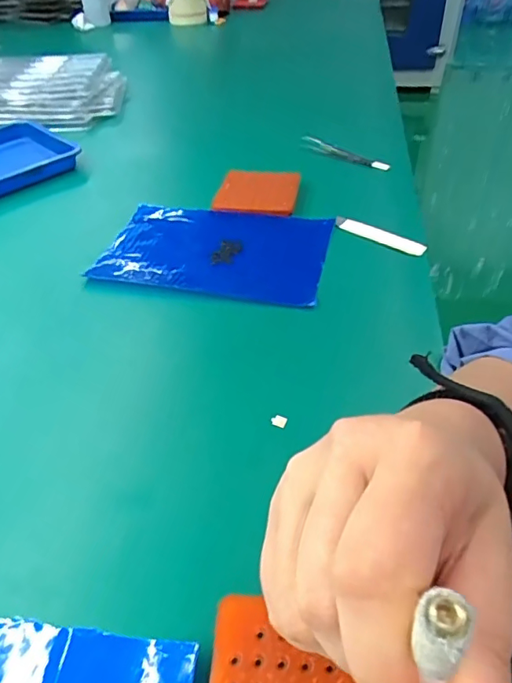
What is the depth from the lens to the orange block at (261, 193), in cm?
57.4
